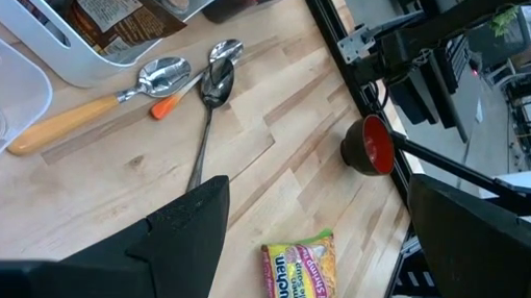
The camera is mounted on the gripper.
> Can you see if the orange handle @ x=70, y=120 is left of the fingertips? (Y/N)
Y.
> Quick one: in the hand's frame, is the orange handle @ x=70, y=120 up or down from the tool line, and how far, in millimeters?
40 down
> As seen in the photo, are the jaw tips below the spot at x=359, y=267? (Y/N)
N.
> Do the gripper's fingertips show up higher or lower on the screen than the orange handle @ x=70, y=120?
Lower.
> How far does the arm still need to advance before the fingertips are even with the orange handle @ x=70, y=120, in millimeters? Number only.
190
